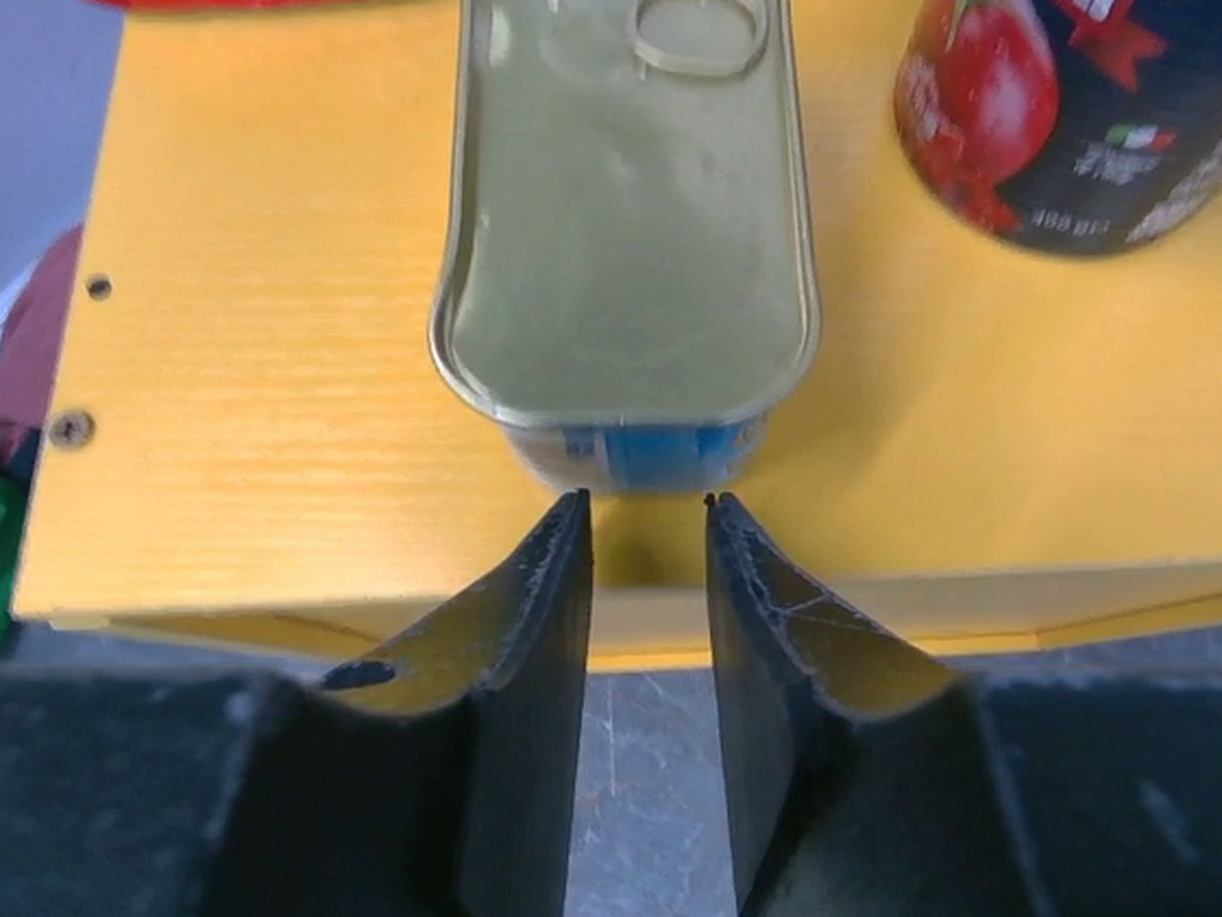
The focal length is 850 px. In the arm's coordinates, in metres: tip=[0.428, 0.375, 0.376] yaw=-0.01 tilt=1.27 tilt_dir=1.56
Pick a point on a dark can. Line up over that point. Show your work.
Dark can: at (1109, 51)
Going straight down, the gripper lands at: (647, 519)
Error right in the image ≈ 0.069 m
Error up in the image ≈ 0.061 m
Image right, in the arm's axes = (cos(yaw), sin(yaw)) = (cos(-0.01), sin(-0.01)) = (1.000, -0.010)
Image up, in the arm's axes = (-sin(yaw), cos(yaw)) = (0.010, 1.000)
Move = error right * image right + error up * image up = 0.069 * (1.000, -0.010) + 0.061 * (0.010, 1.000) = (0.070, 0.060) m
New position = tip + move = (0.428, 0.375) + (0.070, 0.060) = (0.498, 0.435) m
Length of the move = sqrt(0.070^2 + 0.060^2) = 0.092 m
Lined up before the move (within 0.02 m)? 0.092 >= 0.02, so no
